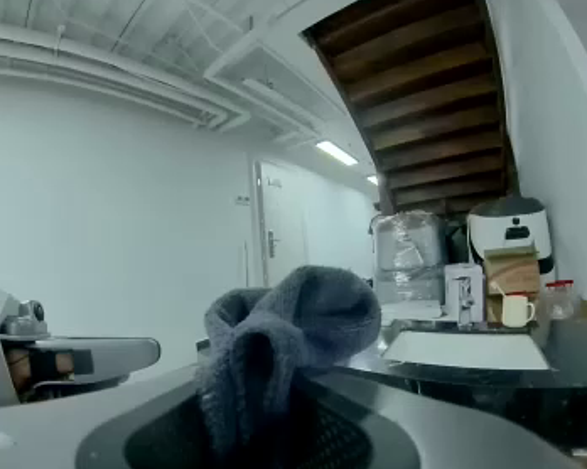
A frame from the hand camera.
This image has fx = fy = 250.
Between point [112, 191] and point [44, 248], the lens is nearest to point [44, 248].
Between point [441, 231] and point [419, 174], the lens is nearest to point [441, 231].
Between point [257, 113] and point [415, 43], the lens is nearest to point [415, 43].
